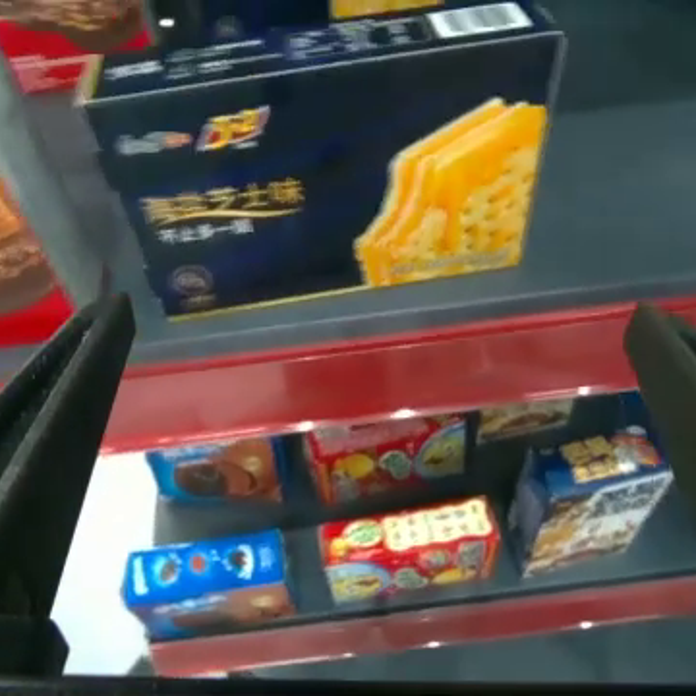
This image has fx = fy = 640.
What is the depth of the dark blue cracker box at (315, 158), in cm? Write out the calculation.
Real size ≈ 15.2 cm
Edges: (115, 187), (546, 125)
Apparent size = √((546 − 115)² + (187 − 125)²) = 435 px
Depth = focal length × real size / apparent size = 640 × 15.2 / 435 = 22.4 cm
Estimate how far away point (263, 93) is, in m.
0.20
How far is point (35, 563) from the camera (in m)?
0.09
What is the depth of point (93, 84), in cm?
20.9
